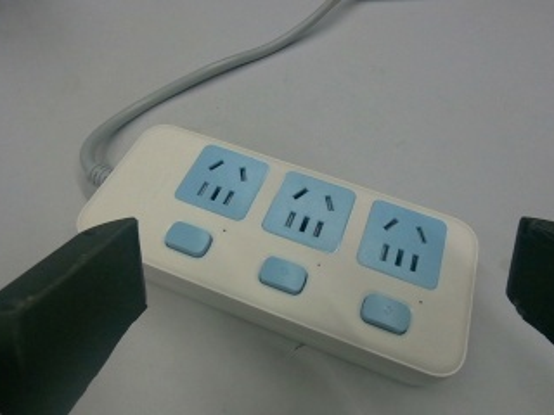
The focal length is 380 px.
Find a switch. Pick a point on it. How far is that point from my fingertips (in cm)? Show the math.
Where the fingertips would meet: pixel (321, 229), depth ~ 11.2 cm
Switch: pixel (284, 275), depth ~ 14.8 cm
Ahead = object depth - fingertip depth = 14.8 - 11.2 = 3.6 cm
Right of the fingertips ~ -1.2 cm
Down from the fingertips ~ 2.0 cm
Distance = sqrt(ahead**2 + right**2 + down**2) = sqrt(3.6**2 + (-1.2)**2 + 2.0**2) = 4.3 cm
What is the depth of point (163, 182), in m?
0.17
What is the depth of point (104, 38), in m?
0.27
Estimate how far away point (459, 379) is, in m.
0.16
